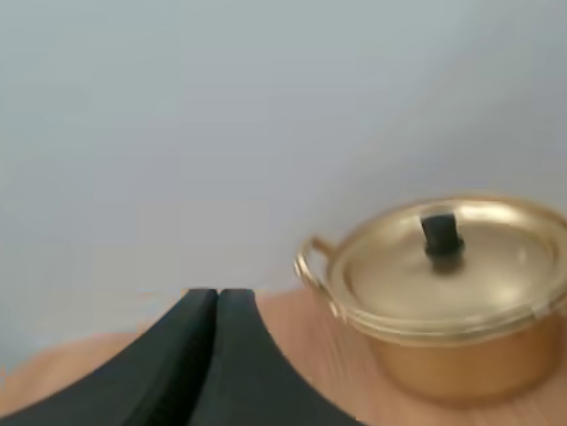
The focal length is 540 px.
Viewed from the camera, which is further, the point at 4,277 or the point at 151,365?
the point at 4,277

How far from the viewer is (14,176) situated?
493 millimetres

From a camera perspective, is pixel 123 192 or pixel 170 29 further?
pixel 123 192

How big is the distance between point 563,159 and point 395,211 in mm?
177

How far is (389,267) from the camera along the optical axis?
1.238 feet

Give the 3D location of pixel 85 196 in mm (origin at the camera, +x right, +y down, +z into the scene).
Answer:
(-187, -16, 502)

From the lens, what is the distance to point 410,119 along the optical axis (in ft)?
1.549

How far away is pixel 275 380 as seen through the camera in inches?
3.05

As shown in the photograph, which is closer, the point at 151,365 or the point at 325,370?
the point at 151,365

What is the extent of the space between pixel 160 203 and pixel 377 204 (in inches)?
8.05

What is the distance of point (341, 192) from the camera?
50.0 cm

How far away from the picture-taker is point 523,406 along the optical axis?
0.331 m

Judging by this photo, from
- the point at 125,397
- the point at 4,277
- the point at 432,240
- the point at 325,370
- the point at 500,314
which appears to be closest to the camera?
the point at 125,397

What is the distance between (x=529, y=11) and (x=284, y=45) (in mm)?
207

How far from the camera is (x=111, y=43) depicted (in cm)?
44.5

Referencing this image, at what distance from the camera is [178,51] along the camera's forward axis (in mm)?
448

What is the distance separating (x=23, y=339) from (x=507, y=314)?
0.487 meters

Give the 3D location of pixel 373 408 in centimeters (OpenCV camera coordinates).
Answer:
(6.0, 13.1, 36.6)

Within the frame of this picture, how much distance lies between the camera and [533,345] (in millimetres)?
317

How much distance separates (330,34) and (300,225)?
179 millimetres

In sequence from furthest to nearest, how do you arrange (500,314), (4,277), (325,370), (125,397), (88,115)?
1. (4,277)
2. (88,115)
3. (325,370)
4. (500,314)
5. (125,397)

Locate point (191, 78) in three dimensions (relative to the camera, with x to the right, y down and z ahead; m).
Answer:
(-0.081, -0.117, 0.458)

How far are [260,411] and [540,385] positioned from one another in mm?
332
